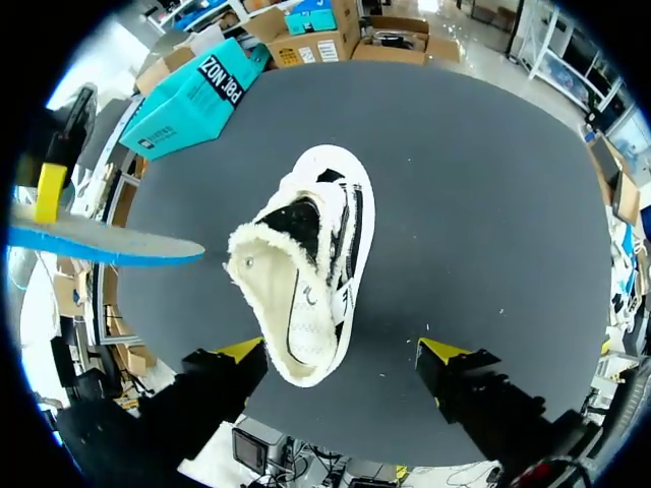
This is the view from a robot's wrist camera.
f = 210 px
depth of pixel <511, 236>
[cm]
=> Around 20.4cm
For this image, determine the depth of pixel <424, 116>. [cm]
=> Around 25.1cm
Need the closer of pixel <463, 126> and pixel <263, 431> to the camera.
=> Pixel <463, 126>
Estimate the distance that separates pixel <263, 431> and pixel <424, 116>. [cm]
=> Around 121.9cm
